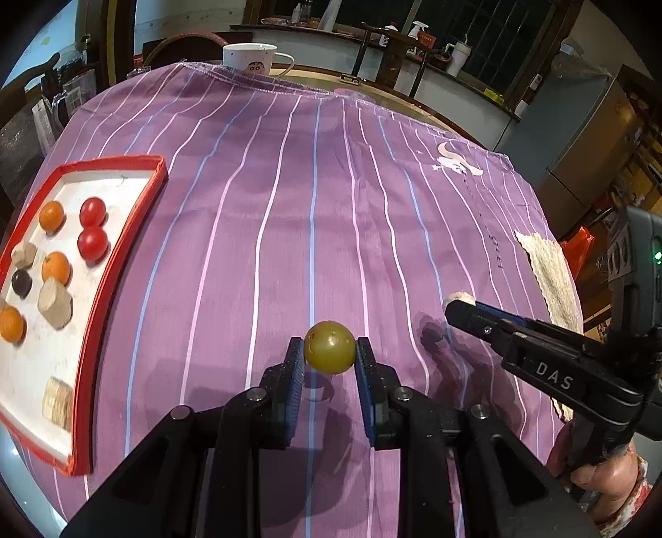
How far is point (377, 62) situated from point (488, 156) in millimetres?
1082

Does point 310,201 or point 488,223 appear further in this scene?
point 488,223

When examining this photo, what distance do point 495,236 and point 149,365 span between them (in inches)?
16.60

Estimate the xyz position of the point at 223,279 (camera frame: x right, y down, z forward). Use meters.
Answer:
(-0.082, 0.000, 0.185)

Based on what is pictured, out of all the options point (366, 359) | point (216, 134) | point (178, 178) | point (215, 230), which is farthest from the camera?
point (216, 134)

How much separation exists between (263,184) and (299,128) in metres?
0.15

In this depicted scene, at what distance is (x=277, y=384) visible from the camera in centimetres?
8.4

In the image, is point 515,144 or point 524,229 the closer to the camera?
point 524,229

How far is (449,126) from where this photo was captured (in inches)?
26.28

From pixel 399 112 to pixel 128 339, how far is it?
0.64 m

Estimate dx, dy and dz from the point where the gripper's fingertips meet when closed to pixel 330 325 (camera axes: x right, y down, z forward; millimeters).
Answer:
(1, -13, -13)

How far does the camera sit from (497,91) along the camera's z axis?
3.530 feet

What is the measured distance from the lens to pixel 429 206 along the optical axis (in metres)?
0.30

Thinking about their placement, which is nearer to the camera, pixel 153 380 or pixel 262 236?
pixel 153 380

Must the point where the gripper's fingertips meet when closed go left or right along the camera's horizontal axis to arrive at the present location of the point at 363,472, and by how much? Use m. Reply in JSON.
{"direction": "right", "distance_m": 0.023}

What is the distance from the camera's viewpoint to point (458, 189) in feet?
1.08

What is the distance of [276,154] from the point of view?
277 mm

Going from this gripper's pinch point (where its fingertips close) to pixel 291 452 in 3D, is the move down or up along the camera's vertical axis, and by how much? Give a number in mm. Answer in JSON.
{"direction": "down", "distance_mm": 76}

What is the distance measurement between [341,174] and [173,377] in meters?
0.26

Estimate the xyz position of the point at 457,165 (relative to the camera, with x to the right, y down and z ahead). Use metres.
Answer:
(0.227, -0.200, 0.378)

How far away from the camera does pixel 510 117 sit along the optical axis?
3.750 feet

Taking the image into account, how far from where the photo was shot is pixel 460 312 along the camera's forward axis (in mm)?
153

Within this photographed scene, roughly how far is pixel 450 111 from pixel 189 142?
165.1cm

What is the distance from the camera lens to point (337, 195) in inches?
10.22

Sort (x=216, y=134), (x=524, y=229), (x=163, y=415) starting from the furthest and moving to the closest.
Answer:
1. (x=524, y=229)
2. (x=216, y=134)
3. (x=163, y=415)

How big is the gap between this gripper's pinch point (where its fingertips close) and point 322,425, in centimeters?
6.4

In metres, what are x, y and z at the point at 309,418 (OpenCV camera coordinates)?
(-0.013, 0.091, 0.147)
